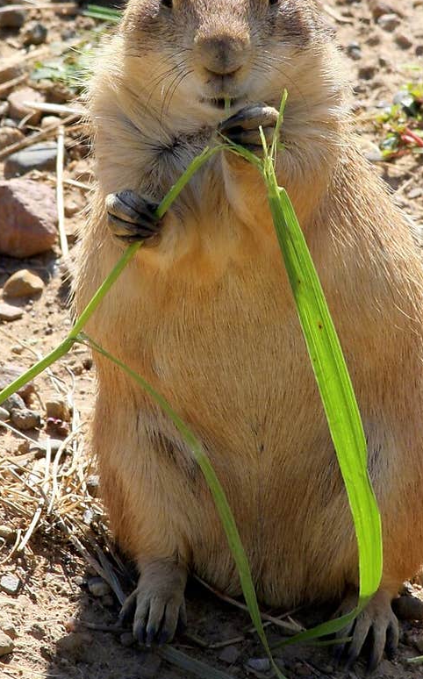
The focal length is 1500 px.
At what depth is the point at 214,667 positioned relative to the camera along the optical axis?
5.20m

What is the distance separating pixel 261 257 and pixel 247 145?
0.50m

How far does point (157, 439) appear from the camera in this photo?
17.6ft

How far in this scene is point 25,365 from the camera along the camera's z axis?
6313 millimetres

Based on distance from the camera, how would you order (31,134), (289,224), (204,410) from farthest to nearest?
(31,134), (204,410), (289,224)

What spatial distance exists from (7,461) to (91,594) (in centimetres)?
61

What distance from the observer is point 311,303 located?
437 cm

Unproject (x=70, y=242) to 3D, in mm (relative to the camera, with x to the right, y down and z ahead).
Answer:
(-656, -452, 7028)

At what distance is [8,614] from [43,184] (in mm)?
2703

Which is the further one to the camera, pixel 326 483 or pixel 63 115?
pixel 63 115

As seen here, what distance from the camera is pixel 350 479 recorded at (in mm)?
4262

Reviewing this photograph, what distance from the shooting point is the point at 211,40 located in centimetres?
451

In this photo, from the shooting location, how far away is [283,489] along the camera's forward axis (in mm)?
5366

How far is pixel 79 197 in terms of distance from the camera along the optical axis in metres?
7.20

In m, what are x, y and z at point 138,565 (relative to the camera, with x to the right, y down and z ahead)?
(-0.27, 0.83, 5.52)

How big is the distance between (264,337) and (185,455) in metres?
0.56

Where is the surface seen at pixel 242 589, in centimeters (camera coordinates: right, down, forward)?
(11, 87, 525)

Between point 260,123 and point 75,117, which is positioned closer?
point 260,123

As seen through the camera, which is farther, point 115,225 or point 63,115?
point 63,115

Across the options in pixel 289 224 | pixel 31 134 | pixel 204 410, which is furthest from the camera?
pixel 31 134

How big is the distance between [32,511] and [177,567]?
570 millimetres

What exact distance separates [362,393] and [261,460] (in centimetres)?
43

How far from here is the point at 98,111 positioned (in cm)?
519
